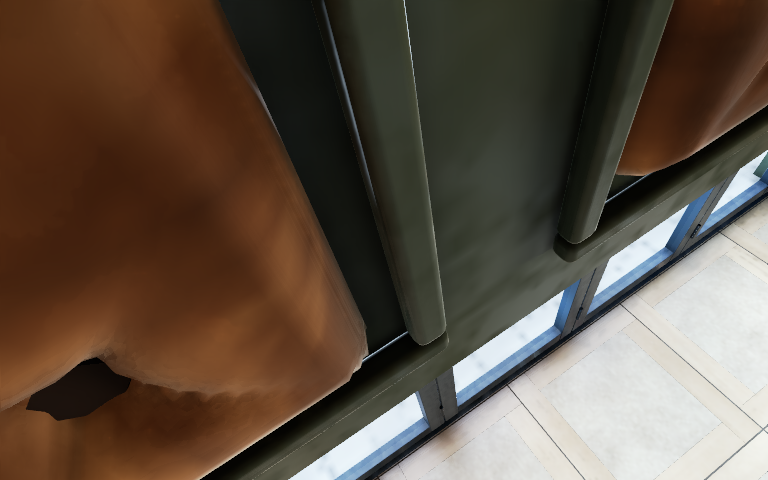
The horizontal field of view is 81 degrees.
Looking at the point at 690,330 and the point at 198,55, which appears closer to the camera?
the point at 198,55

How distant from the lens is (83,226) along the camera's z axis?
77 millimetres

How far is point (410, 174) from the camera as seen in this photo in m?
0.13

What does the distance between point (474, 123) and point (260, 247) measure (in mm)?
88

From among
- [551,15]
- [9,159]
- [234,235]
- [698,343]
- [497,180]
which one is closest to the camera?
[9,159]

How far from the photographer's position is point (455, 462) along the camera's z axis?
5.766 feet

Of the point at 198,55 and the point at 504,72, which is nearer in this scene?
the point at 198,55

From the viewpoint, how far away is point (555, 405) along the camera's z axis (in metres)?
1.82

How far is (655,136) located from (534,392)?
1858 mm

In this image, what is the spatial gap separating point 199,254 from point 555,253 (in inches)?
8.38

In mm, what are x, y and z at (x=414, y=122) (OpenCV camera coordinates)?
(8, -31, 118)

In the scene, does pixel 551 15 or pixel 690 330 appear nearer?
pixel 551 15

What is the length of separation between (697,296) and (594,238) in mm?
2170

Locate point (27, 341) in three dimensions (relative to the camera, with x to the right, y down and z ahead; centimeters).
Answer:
(-6.9, 2.0, 8.8)

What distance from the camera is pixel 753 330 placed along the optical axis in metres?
1.86

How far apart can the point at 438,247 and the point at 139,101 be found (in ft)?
0.47

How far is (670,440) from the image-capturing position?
66.17 inches

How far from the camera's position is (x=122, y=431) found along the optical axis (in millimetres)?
132

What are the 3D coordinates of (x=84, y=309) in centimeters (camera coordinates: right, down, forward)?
(-6.0, 1.4, 8.9)

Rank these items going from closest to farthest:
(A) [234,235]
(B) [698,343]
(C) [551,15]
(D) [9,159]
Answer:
(D) [9,159] < (A) [234,235] < (C) [551,15] < (B) [698,343]

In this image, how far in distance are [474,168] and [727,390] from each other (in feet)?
7.00

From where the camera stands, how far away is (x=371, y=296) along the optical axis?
0.630 feet

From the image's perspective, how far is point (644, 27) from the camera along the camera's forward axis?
0.14m
